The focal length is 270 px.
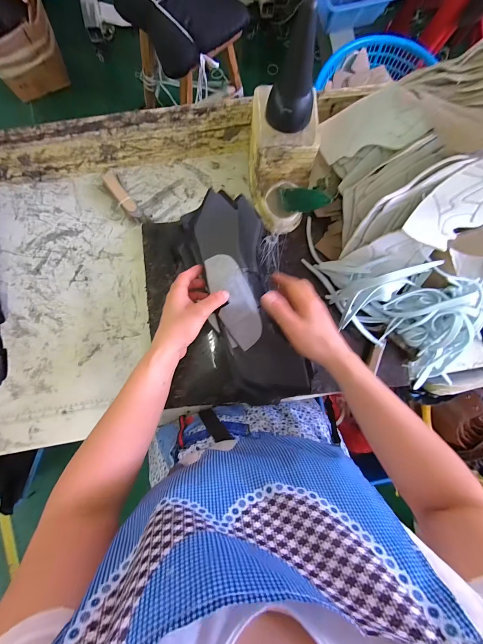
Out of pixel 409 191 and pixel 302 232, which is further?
pixel 302 232

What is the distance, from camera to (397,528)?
20.6cm

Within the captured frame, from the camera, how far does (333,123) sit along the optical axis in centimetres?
45.0

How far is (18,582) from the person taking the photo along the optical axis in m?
0.22

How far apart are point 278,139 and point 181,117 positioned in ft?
0.62

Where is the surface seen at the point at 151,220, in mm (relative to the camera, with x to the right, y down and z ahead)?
(-176, -197, 524)

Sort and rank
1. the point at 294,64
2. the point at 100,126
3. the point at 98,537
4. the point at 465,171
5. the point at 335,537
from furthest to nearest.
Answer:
the point at 294,64, the point at 100,126, the point at 465,171, the point at 98,537, the point at 335,537

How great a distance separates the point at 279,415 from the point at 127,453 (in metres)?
0.24

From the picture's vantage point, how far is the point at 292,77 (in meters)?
1.30

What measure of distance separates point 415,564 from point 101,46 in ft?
6.69

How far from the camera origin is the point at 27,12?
3.729 feet

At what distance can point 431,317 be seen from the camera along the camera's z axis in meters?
0.48

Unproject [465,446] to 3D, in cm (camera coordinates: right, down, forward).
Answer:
(58.7, 32.7, 70.6)

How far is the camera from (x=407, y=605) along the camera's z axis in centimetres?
15.6

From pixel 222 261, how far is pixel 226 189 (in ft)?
0.75

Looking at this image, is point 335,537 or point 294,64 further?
point 294,64

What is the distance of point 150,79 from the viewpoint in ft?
3.80

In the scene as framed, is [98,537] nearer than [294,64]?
Yes

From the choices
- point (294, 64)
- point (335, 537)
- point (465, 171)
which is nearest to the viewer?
point (335, 537)

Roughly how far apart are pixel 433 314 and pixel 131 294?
1.850 ft

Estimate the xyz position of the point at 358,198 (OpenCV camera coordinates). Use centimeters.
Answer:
(20.0, -21.2, 46.0)

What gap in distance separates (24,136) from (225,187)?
34.5 cm

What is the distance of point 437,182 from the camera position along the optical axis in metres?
0.41
